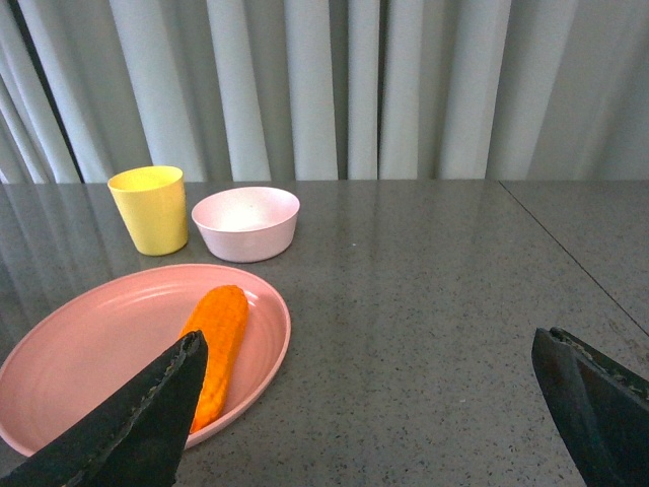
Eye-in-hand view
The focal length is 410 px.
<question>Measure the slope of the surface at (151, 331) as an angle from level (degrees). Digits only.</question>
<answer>3</answer>
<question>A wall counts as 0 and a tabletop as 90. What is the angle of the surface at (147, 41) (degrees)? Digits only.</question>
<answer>5</answer>
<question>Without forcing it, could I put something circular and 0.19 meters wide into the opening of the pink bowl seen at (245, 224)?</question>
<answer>No</answer>
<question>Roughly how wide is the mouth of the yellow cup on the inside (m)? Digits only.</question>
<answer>0.07</answer>
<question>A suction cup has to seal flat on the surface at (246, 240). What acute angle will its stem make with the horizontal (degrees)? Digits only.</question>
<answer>15</answer>
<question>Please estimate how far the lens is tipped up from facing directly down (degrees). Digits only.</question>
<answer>61</answer>
